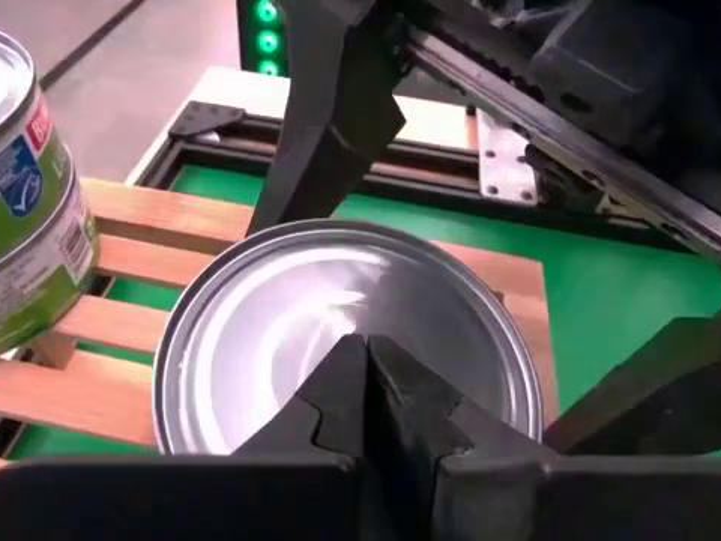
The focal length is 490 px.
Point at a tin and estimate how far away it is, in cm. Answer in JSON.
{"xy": [325, 278], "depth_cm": 12.6}
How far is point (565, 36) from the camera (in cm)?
8.6
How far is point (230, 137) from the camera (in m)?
0.451
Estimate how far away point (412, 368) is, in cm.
8.5
